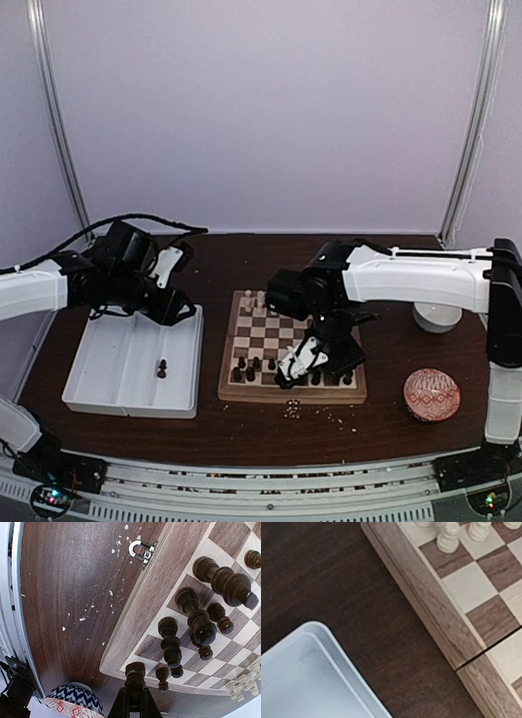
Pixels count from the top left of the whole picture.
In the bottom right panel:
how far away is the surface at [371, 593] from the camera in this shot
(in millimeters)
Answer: 258 mm.
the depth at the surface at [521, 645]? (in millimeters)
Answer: 222 mm.
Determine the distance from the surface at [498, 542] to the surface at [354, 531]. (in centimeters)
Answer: 11.5 cm.
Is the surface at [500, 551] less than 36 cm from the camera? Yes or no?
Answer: Yes.
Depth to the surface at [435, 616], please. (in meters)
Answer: 0.227 m.
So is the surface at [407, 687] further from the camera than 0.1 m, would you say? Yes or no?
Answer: Yes.
